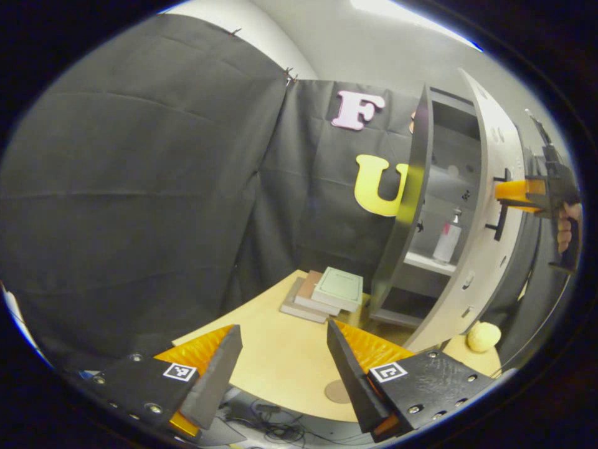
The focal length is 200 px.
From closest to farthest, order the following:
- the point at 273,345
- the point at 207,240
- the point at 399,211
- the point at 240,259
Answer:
1. the point at 273,345
2. the point at 399,211
3. the point at 207,240
4. the point at 240,259

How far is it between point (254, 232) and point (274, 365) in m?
0.815

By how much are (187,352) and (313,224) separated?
974mm

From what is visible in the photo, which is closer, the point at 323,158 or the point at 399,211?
the point at 399,211

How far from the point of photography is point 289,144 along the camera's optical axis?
3.423 ft

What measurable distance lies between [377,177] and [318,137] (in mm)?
419

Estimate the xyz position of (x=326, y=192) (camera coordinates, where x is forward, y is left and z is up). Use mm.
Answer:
(1011, -145, 189)

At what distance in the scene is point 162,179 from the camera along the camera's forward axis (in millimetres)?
617

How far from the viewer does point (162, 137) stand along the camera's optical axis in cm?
55.3

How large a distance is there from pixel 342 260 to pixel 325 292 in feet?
1.250

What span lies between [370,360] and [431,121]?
64.0 cm

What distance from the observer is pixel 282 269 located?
1.097m

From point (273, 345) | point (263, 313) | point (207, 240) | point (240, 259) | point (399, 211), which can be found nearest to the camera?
point (273, 345)

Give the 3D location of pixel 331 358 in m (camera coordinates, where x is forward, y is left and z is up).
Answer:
(0.455, -0.103, -0.444)

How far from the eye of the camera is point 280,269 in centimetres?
109.5

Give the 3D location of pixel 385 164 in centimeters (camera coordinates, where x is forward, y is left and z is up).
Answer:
(91.7, -44.9, 34.7)

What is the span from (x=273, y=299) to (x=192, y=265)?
0.427 meters

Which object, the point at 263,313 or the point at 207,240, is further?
the point at 207,240

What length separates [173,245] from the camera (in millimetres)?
720

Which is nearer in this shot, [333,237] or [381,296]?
[381,296]

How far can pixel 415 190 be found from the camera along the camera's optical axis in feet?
1.715

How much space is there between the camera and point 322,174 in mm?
1022

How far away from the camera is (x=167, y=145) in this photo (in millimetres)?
586
